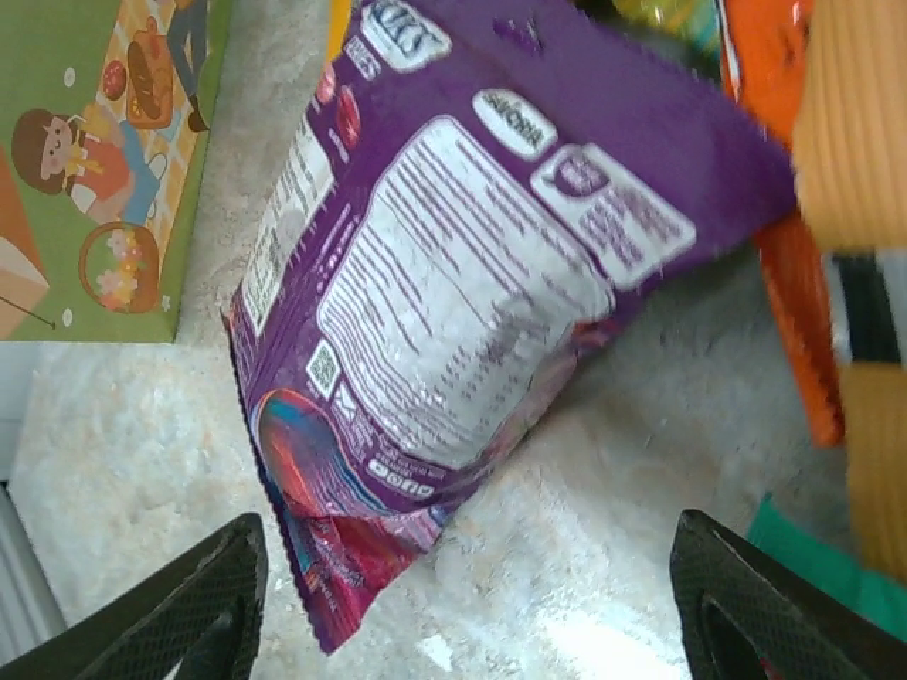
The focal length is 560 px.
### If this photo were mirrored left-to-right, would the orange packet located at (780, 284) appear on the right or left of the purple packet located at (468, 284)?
left

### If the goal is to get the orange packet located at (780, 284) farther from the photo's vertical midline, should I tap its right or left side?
left

